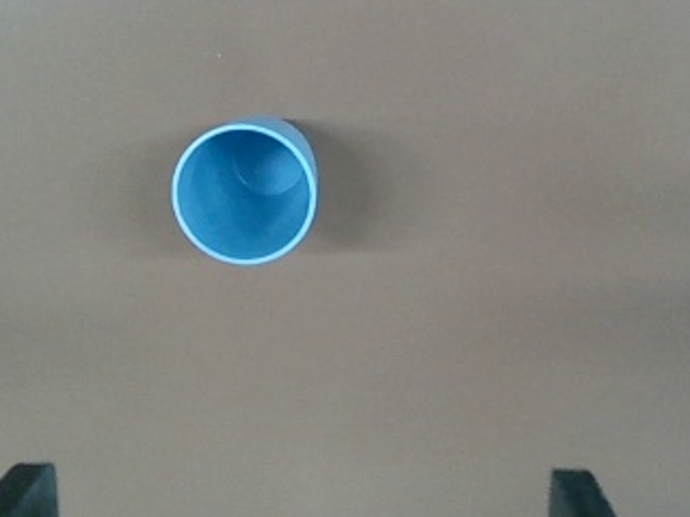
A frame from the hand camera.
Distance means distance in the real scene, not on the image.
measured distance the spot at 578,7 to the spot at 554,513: 437 mm.
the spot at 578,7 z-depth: 516 mm.
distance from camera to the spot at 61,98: 551 mm.
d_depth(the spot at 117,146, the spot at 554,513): 414 mm.
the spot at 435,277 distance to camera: 577 mm.
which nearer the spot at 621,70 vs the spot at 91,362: The spot at 621,70.
